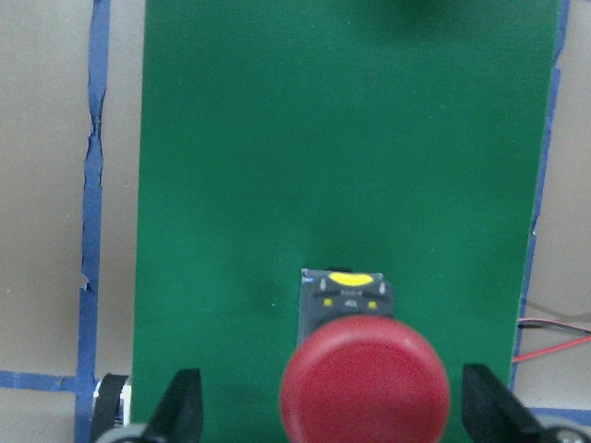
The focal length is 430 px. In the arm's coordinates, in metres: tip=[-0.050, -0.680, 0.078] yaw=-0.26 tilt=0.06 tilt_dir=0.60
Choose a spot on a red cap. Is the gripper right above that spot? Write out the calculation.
Red cap: pixel (365, 380)
Where the gripper would land: (328, 376)
Error right in the image ≈ 0.009 m
Error up in the image ≈ 0.010 m
Image right, in the arm's axes = (cos(yaw), sin(yaw)) = (cos(-0.26), sin(-0.26)) = (0.966, -0.257)
Image up, in the arm's axes = (-sin(yaw), cos(yaw)) = (0.257, 0.966)
Move = error right × image right + error up × image up = 0.009 × (0.966, -0.257) + 0.010 × (0.257, 0.966) = (0.011, 0.007) m
Goal = tip + move = (-0.050, -0.680) + (0.011, 0.007) = (-0.039, -0.673) m
Distance to move = √(0.011² + 0.007²) = 0.013 m
Lined up (within 0.02 m)? 0.013 < 0.02, so yes
